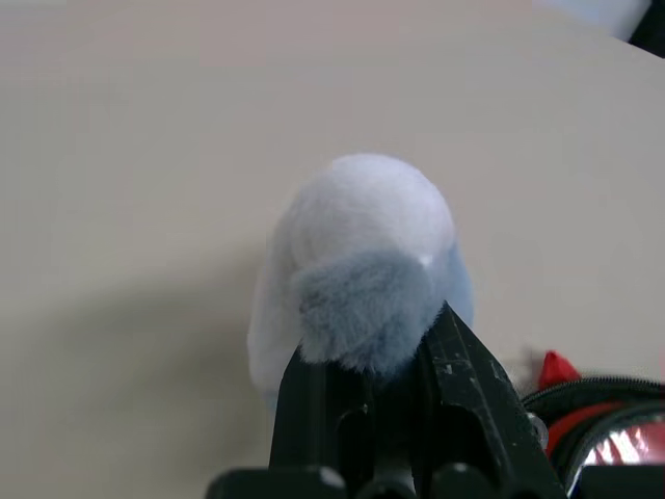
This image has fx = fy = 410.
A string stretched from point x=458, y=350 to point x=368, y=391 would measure 0.7 in.
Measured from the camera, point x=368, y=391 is 2.4 in away.
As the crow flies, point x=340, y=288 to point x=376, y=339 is 0.4 in.
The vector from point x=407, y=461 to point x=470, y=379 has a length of 0.8 in.
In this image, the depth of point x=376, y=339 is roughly 2.5 in.
